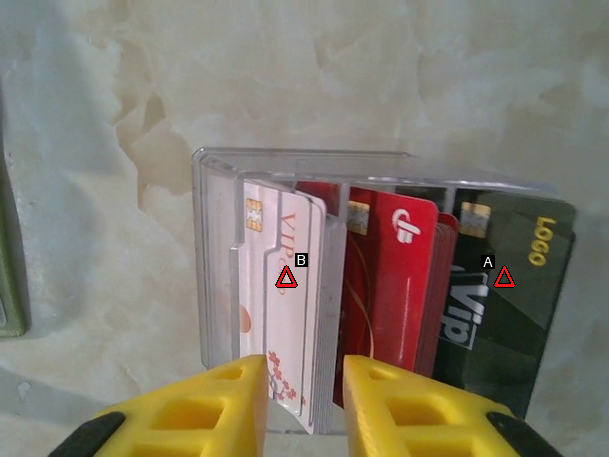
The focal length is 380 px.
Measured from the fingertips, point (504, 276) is 74 mm away.
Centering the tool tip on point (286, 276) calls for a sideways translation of 7 mm to the left.
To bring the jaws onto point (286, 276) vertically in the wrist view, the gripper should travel 3 mm up.
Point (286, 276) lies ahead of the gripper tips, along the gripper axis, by 41 mm.
